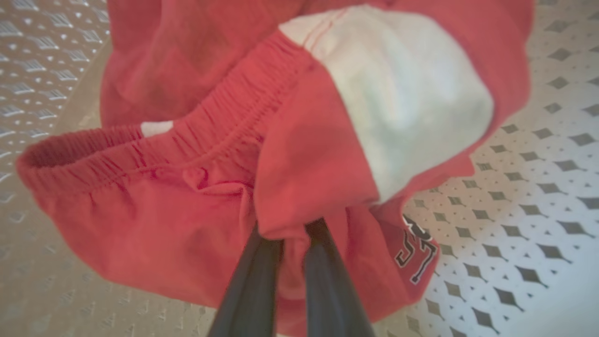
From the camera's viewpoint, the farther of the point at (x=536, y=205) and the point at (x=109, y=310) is the point at (x=109, y=310).
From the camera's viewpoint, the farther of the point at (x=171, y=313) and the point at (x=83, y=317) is the point at (x=171, y=313).
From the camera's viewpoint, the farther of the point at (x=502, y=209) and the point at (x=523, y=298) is the point at (x=502, y=209).
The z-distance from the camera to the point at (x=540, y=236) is 9.4 centimeters.
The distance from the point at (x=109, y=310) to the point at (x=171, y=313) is 3.9 centimeters.
